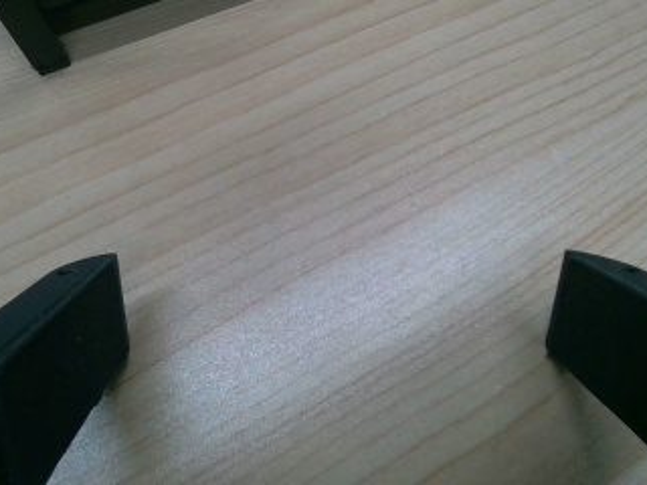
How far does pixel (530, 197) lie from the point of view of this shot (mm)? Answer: 129
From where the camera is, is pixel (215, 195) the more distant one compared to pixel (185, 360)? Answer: Yes.
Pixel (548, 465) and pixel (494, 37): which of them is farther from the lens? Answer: pixel (494, 37)
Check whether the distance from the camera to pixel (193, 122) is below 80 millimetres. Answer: No.
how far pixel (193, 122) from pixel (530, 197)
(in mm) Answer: 103
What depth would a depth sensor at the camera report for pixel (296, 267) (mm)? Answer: 114
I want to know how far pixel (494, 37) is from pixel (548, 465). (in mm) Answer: 137
